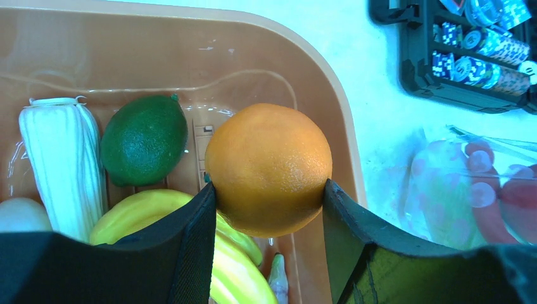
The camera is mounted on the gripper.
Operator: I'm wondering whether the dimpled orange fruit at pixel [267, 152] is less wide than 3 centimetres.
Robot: No
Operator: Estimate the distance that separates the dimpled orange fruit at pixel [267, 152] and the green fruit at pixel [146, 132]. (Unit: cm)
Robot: 13.5
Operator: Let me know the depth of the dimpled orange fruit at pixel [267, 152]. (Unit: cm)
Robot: 12.7
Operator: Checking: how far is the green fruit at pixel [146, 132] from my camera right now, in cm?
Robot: 21.9
